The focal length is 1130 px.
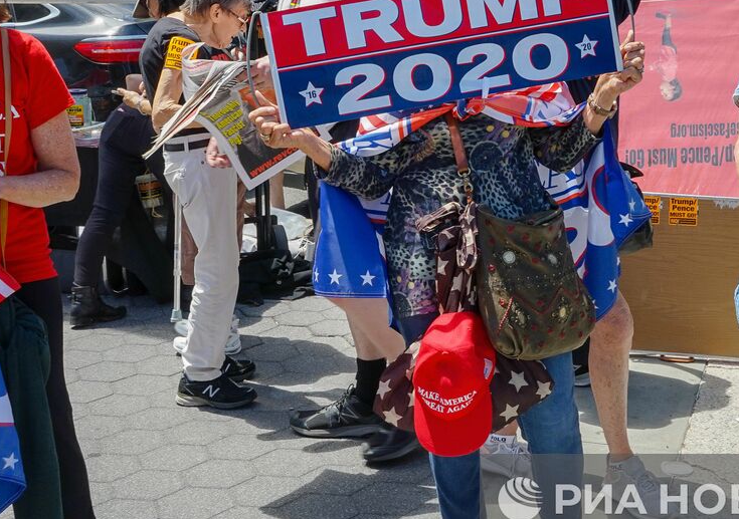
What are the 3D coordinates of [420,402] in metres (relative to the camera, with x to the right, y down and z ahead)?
(0.13, 0.35, 2.79)

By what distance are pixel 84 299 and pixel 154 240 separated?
1.78 ft

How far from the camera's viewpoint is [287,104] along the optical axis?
9.45ft

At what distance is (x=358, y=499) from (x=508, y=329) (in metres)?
1.46

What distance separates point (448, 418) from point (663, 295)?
2.66 m

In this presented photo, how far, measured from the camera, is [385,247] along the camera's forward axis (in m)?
3.05

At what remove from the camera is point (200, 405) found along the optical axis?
500cm

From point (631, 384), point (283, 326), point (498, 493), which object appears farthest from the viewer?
point (283, 326)

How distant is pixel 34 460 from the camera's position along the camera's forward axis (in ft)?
10.3

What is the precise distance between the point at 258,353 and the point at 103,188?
1350 mm

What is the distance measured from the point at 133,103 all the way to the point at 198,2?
3.39 feet

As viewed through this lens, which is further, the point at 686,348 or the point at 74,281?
the point at 74,281

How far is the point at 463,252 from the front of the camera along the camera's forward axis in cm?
284

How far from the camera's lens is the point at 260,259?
6.58 metres

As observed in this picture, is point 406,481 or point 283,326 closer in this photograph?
point 406,481

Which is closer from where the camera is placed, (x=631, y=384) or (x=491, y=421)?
(x=491, y=421)

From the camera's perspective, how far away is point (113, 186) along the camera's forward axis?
246 inches

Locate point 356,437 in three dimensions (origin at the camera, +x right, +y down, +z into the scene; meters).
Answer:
(-0.05, 0.70, 4.57)

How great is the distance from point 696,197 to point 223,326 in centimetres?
218

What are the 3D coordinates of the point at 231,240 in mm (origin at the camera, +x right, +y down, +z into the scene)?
(-582, -85, 4898)

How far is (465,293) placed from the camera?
113 inches

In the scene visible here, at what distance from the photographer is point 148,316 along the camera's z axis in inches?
253

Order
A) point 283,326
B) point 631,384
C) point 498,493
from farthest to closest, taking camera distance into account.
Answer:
point 283,326
point 631,384
point 498,493
